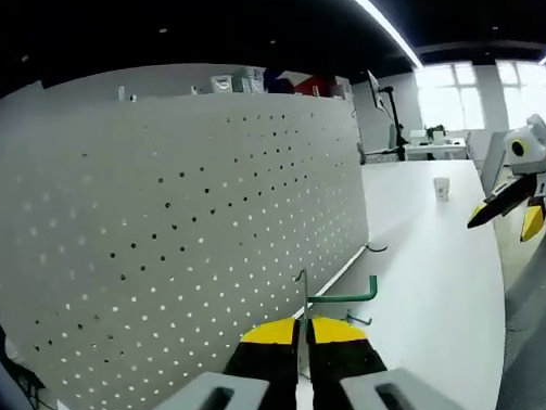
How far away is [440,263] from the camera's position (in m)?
0.388

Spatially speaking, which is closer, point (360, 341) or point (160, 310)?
point (360, 341)

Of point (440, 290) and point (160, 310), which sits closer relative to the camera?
point (160, 310)

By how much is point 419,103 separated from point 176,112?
590.0cm

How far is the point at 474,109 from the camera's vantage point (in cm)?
340.5

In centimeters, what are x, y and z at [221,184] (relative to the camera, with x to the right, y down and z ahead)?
(-6.3, -2.4, 27.6)

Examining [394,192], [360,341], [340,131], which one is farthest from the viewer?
[394,192]

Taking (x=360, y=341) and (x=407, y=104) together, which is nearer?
(x=360, y=341)

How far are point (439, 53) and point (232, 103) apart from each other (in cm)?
601.9

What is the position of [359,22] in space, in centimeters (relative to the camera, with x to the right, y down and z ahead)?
(124.5, -289.6, 255.0)

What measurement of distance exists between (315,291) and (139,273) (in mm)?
317

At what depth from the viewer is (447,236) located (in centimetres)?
47.2

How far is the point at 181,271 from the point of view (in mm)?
240

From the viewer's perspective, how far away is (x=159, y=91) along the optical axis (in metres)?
2.389

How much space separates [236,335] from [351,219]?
1.146 ft

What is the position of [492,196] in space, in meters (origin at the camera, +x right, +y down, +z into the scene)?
(0.323, -0.016, 0.224)

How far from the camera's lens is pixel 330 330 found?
0.084 metres

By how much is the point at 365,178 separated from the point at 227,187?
52.67 inches

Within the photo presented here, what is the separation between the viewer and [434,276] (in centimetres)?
35.7

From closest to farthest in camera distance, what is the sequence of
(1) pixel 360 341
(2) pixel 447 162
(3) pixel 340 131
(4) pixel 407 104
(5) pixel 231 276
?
(1) pixel 360 341, (5) pixel 231 276, (3) pixel 340 131, (2) pixel 447 162, (4) pixel 407 104

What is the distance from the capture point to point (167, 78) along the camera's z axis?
2441 millimetres

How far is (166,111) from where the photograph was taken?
8.68 inches

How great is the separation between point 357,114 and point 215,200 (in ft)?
18.529
